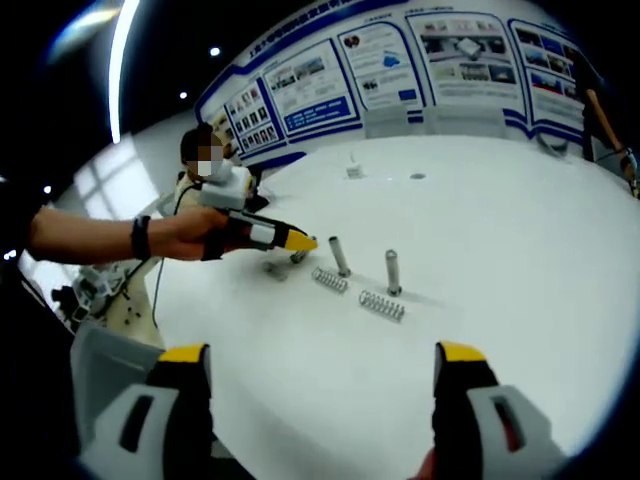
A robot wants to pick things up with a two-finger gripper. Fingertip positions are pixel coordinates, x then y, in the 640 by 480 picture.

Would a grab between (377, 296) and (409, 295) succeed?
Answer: No

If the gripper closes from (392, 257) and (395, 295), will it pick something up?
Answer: Yes

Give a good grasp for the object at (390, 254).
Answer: [[379, 277], [407, 273]]

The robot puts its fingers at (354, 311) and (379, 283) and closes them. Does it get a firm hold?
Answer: No

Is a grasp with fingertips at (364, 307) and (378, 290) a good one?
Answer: No

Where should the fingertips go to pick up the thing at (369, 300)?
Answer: [[352, 296], [417, 313]]

